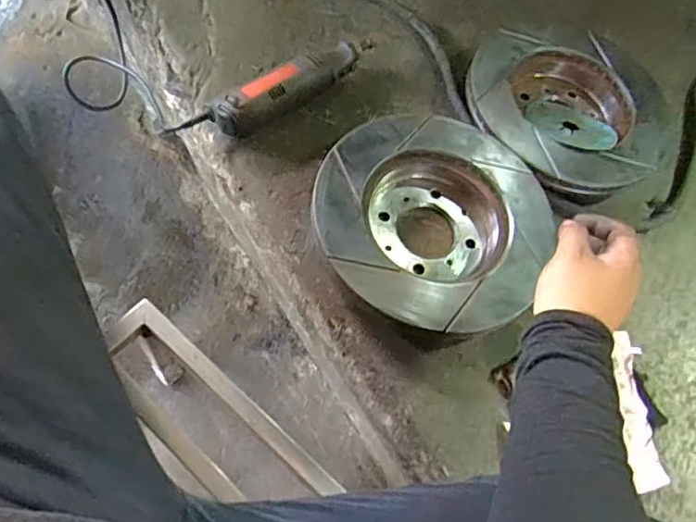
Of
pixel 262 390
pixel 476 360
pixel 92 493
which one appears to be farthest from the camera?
pixel 262 390

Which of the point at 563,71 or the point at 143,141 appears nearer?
the point at 563,71

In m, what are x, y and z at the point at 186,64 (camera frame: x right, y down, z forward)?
(-0.195, -0.238, 0.691)

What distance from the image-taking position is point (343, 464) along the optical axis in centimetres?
73.0

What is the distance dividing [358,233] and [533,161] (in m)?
0.240

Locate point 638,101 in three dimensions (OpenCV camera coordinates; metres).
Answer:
(0.366, -0.202, 0.722)

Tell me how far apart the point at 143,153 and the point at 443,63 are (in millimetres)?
463

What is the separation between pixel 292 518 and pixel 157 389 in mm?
409

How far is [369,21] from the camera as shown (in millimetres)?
743

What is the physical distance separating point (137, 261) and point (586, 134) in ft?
1.996

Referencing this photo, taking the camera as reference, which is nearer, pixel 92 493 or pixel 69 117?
pixel 92 493

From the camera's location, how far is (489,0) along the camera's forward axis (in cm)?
80.8

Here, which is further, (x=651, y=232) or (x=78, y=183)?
(x=78, y=183)

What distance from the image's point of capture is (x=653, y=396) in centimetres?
59.3

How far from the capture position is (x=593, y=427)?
329mm

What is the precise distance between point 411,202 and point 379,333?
0.538ft

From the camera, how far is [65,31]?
924 mm

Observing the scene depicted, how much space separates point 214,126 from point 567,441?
494 mm

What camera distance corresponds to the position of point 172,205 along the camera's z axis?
33.15 inches

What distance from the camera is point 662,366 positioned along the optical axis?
60.9 cm

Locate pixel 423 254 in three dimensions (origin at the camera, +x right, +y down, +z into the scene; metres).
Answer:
(0.082, -0.007, 0.617)

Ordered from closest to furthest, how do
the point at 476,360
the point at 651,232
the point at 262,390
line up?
1. the point at 476,360
2. the point at 651,232
3. the point at 262,390

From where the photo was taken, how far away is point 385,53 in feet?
2.386
